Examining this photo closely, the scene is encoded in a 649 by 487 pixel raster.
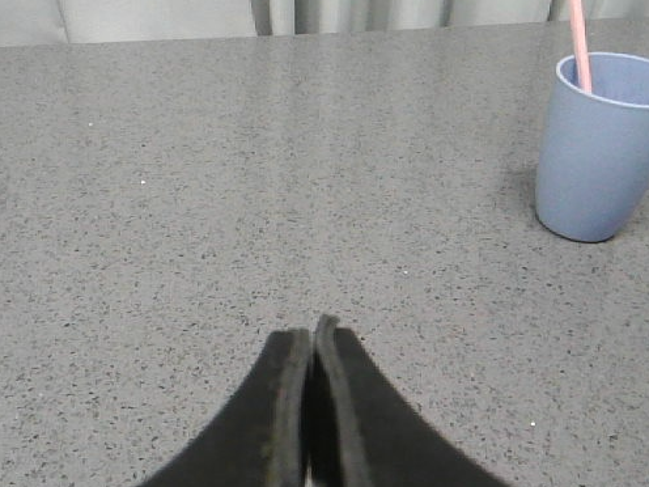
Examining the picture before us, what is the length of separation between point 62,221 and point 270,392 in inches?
14.56

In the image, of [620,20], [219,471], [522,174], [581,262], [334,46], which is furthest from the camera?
[620,20]

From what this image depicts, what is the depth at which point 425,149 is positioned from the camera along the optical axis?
0.52 meters

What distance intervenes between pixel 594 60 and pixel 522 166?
10.8 cm

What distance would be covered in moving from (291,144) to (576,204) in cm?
22.1

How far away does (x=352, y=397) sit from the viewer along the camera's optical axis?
0.09m

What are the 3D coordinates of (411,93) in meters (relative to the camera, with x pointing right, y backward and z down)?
(0.082, -0.600, -0.141)

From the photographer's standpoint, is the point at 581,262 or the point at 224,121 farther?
the point at 224,121

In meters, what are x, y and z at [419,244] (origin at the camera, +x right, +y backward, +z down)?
(0.062, -0.422, 0.000)

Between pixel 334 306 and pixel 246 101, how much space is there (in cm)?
27.1

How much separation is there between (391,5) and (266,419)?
2.384 ft

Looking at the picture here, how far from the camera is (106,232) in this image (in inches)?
16.39

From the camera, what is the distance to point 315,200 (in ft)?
1.49

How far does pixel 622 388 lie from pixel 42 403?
0.29m

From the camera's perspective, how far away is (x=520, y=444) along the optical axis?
1.006 feet

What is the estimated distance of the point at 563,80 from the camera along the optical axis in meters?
0.38

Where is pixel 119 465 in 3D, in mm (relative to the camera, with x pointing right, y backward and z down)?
(-91, -287, 98)

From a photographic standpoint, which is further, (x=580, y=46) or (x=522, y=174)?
(x=522, y=174)

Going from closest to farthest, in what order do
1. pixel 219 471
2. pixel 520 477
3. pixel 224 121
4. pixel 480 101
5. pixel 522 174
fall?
pixel 219 471 < pixel 520 477 < pixel 522 174 < pixel 224 121 < pixel 480 101

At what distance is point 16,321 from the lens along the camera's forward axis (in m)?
0.35

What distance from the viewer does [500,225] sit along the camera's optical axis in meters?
0.44

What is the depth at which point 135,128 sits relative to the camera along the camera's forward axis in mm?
524

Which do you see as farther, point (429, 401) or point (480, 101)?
point (480, 101)
